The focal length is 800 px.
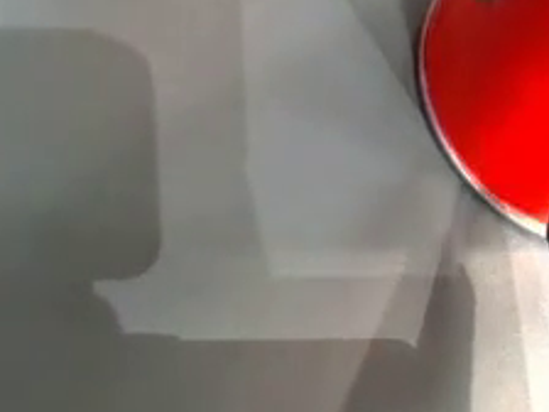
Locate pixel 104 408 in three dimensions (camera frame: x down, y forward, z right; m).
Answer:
(0.035, 0.133, -0.029)

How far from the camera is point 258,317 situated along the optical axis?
5.53 inches

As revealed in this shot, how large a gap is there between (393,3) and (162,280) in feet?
0.234

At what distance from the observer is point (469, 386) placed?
142 millimetres

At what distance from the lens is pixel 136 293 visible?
13.9cm

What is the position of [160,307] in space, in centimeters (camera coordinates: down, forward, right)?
(1.8, 13.9, -2.0)

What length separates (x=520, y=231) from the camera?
5.99 inches

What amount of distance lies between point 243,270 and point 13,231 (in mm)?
42

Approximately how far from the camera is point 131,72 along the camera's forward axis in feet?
0.496

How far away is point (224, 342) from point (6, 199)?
47 millimetres

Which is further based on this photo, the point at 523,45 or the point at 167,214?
the point at 167,214

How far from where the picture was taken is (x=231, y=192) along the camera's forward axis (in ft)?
0.482

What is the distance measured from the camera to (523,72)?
125 mm

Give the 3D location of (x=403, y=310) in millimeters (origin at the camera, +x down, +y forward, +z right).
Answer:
(19, 145, 22)

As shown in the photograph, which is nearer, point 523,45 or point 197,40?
point 523,45

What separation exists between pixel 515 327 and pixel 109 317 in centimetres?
7.2

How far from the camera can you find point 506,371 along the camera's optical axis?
14.4cm

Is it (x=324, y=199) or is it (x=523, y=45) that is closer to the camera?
(x=523, y=45)

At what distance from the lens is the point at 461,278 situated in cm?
14.8

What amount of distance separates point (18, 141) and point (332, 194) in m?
0.058

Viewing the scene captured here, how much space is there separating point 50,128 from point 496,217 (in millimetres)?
83
